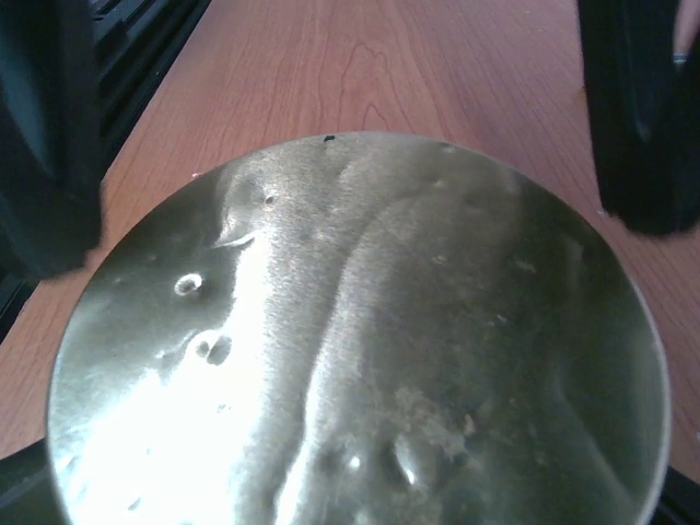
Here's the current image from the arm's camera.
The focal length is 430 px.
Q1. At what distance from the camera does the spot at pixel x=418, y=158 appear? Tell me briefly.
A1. I'd estimate 7.9 cm.

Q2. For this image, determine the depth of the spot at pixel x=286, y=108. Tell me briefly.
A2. It's about 23.0 cm away.

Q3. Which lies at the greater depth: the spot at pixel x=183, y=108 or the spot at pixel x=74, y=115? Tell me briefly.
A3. My answer is the spot at pixel x=183, y=108.

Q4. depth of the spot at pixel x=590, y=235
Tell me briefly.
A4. Somewhere near 6.6 cm.

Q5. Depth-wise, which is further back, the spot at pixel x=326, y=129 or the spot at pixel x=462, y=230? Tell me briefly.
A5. The spot at pixel x=326, y=129 is the more distant one.

